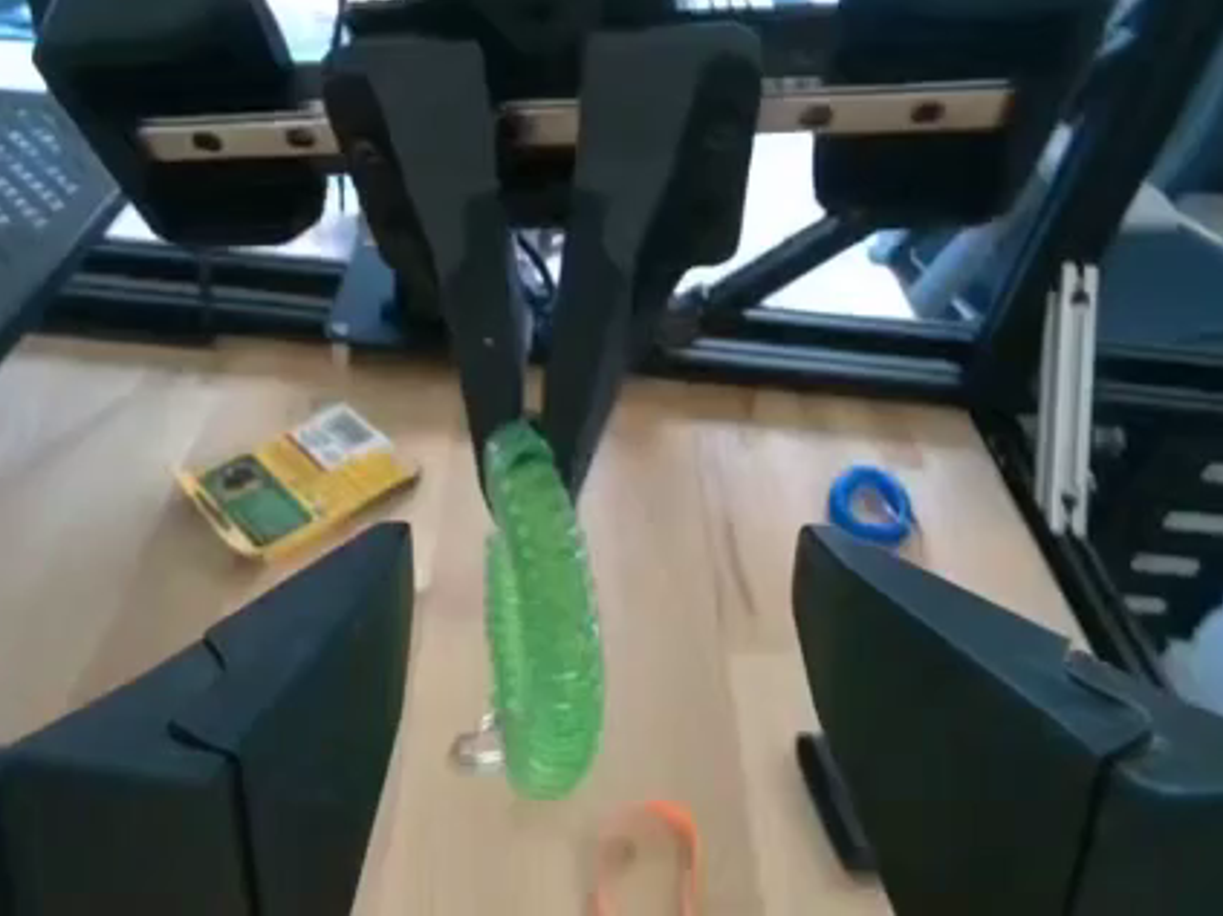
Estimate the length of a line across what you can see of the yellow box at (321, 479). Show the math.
Physical span: about 10.4 cm
Opposite edges: (212, 527), (395, 448)
Apparent span = sqrt((395 - 212)^2 + (527 - 448)^2) = 199 px
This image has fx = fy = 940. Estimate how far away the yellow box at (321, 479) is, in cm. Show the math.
Depth = focal length * physical span / apparent span = 940 * 10.4 / 199 = 49.1 cm
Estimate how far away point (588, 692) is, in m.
0.120
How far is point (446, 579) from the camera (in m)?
0.458
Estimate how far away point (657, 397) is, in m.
0.589
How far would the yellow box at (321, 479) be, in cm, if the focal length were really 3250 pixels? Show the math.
Depth = focal length * physical span / apparent span = 3250 * 10.4 / 199 = 169.8 cm
